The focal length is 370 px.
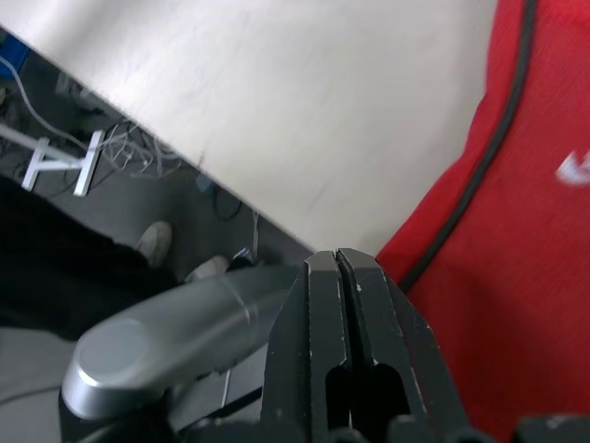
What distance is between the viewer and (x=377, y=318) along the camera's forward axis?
0.068 m

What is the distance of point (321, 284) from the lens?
76 millimetres

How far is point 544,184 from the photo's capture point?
0.337 feet

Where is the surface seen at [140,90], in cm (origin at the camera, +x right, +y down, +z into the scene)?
(-8.8, -7.4, 20.6)

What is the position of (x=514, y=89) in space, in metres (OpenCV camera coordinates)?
(0.068, -0.041, 0.113)

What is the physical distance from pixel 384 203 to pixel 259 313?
13.26 inches

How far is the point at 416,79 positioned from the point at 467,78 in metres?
0.018

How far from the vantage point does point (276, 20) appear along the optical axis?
0.596 ft

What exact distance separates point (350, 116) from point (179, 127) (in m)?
0.091

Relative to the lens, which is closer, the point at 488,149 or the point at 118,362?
the point at 488,149

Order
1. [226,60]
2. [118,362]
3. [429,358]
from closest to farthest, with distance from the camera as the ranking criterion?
[429,358]
[226,60]
[118,362]

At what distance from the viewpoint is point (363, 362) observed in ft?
0.205

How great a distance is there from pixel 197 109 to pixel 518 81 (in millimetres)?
141

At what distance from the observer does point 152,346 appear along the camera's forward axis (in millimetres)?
332

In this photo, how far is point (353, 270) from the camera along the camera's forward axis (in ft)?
0.262

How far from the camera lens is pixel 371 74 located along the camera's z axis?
15.0cm

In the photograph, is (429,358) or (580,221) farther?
(580,221)

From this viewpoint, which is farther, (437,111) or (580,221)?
(437,111)

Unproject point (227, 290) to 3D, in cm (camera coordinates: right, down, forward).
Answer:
(-7.8, 8.0, 42.6)

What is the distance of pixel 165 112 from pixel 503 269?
0.174m

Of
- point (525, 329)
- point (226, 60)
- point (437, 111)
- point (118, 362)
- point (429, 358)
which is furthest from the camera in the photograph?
point (118, 362)

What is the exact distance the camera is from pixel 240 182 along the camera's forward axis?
6.32 inches
